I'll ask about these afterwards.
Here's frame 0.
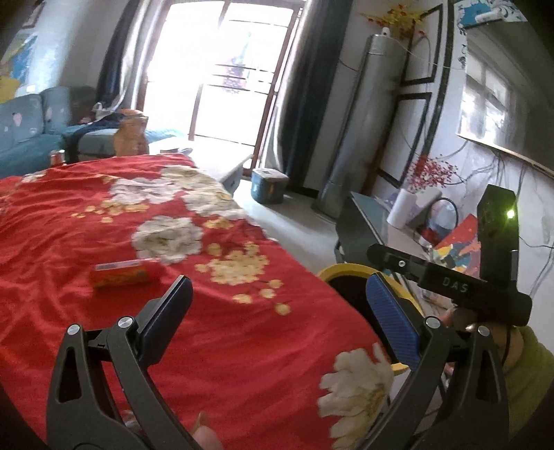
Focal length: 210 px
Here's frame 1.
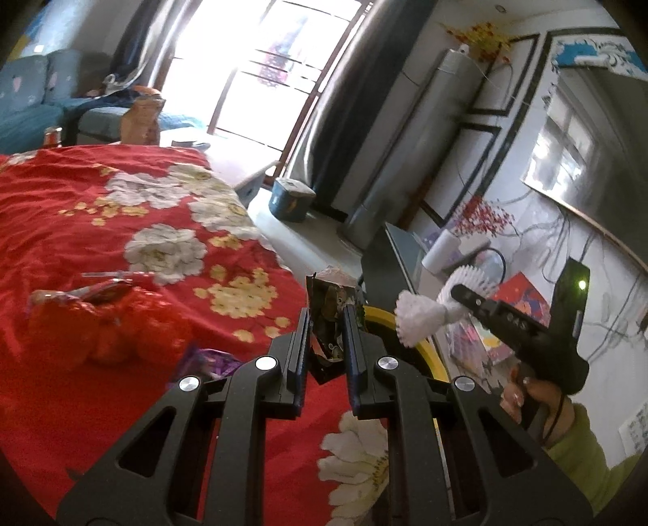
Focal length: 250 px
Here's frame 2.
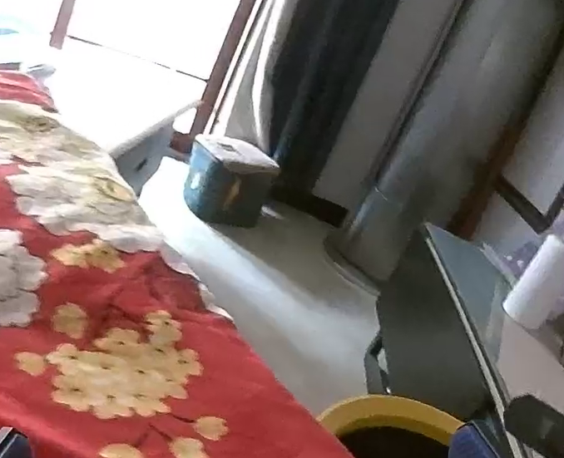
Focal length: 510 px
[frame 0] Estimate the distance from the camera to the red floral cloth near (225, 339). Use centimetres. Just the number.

18.2

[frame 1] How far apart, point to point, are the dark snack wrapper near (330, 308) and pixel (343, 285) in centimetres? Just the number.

1.3

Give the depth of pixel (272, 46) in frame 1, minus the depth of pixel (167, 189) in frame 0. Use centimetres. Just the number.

123.7

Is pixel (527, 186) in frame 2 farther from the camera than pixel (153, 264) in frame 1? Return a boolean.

true

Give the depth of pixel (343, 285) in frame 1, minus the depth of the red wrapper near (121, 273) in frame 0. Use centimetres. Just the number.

-5.8

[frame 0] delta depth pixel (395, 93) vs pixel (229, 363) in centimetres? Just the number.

127.3

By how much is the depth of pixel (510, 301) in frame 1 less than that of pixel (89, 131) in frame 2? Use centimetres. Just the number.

22.4

